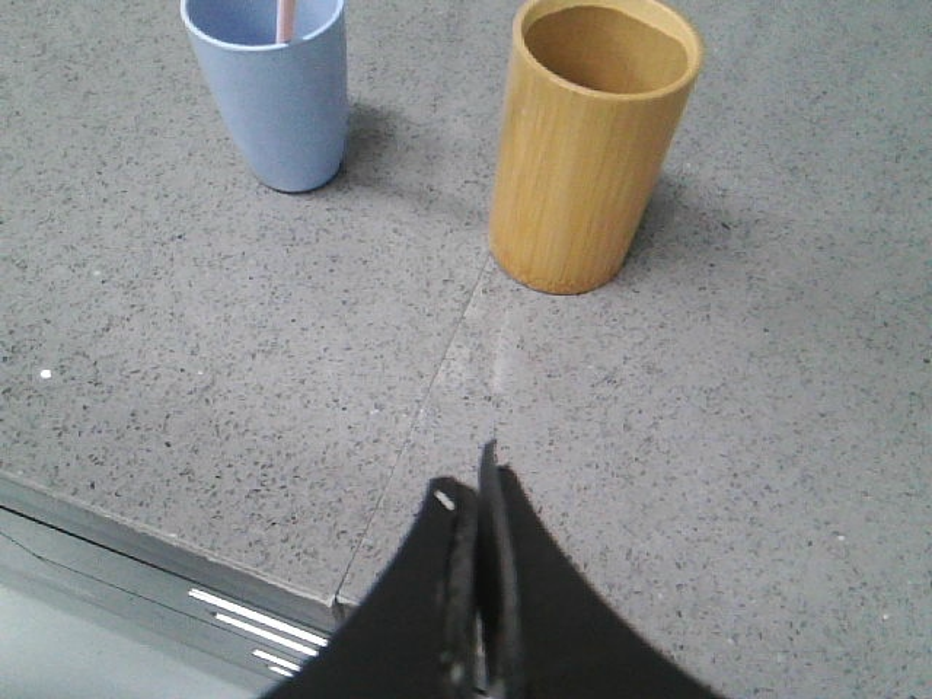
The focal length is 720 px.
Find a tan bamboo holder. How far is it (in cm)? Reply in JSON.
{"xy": [603, 72], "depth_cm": 35.8}
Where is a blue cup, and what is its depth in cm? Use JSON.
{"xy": [280, 93], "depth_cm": 35.4}
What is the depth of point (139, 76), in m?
0.480
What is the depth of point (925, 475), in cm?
34.3
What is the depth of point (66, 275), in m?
0.386
